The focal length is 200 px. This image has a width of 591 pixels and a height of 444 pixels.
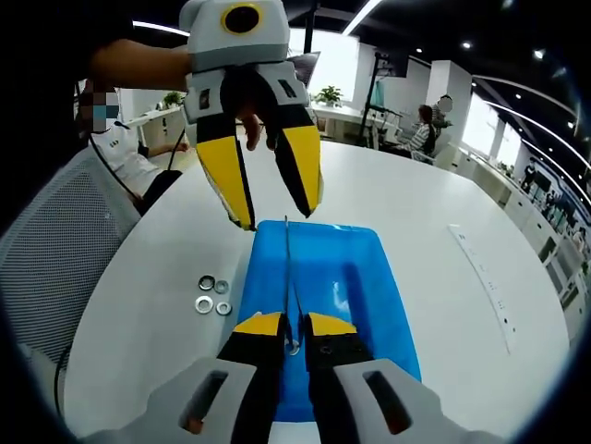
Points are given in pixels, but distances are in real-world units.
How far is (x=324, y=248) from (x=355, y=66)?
14.422ft

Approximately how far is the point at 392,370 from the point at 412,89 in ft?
15.530

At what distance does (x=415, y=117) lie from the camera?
10.425ft

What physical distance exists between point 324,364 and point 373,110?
7.654 ft

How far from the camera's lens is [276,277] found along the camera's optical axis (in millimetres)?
202

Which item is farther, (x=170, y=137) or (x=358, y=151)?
(x=170, y=137)

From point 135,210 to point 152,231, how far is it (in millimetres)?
70

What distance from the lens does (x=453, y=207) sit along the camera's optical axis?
0.396 m

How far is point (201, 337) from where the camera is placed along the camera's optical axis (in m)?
0.140

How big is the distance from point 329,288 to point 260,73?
204 mm

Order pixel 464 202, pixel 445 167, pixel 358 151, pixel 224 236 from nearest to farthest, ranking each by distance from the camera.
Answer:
1. pixel 224 236
2. pixel 464 202
3. pixel 358 151
4. pixel 445 167

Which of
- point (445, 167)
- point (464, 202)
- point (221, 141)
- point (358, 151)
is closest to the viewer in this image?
point (221, 141)

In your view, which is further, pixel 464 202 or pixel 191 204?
pixel 464 202

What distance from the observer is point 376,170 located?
0.492m

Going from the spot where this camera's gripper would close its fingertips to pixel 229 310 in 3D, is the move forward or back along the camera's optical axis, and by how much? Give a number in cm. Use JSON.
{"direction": "forward", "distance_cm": 4.0}

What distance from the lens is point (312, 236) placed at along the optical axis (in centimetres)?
19.9

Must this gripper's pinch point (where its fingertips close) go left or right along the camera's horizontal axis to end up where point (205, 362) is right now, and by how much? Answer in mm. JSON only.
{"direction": "left", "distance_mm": 37}

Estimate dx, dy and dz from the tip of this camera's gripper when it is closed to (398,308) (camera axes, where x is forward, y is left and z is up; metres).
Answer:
(0.002, -0.075, -0.002)

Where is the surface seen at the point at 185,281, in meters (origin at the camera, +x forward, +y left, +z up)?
(0.182, 0.121, -0.060)

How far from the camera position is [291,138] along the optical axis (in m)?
0.100

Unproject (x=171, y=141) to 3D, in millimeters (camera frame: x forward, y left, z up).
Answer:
(2671, 2193, 1472)

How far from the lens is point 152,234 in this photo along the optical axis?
22.6cm

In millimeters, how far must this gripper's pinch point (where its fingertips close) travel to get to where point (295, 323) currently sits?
45

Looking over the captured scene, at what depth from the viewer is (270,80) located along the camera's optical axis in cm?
10.6

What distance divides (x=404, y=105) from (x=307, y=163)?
454.5 centimetres

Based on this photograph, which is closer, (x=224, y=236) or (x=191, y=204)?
(x=224, y=236)

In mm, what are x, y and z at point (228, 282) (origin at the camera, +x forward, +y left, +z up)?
(191, 72, -59)
